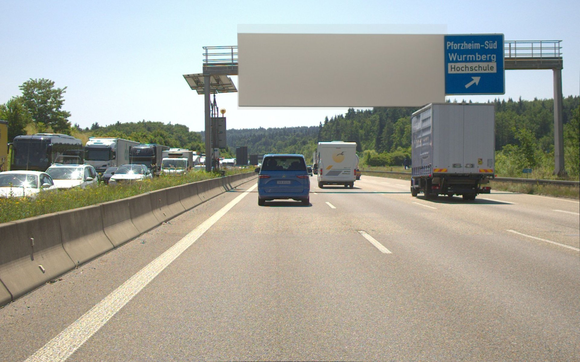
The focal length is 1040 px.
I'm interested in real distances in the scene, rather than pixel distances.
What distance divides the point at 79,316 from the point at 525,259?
8.22 m

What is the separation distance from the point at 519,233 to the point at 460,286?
9.59 metres

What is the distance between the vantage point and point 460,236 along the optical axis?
819 inches

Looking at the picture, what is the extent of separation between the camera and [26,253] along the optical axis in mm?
12157

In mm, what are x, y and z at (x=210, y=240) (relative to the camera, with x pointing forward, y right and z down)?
(19507, -1463, 1181)

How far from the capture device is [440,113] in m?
42.4

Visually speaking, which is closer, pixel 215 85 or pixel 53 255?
pixel 53 255

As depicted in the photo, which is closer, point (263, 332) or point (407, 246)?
point (263, 332)

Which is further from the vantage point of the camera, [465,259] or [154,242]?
[154,242]

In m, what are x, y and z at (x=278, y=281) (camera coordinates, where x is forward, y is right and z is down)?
(12.98, -0.12, 1.30)

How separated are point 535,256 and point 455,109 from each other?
24591 mm

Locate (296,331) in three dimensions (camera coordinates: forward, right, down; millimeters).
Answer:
(9149, 75, 1358)

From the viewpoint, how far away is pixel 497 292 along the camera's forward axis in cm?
1198

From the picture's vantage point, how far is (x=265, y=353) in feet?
27.1

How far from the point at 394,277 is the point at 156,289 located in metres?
3.17

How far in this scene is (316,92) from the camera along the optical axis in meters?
59.9

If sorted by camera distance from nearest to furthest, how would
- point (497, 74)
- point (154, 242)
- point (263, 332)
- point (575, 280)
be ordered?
point (263, 332)
point (575, 280)
point (154, 242)
point (497, 74)

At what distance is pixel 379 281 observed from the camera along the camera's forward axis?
13.0 metres

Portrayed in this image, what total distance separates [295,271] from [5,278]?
435cm

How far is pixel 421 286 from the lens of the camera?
12.4m

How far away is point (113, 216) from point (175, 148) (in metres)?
59.8

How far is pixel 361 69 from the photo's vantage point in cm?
5983

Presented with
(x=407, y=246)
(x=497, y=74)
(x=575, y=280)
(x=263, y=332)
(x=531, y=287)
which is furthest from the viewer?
(x=497, y=74)
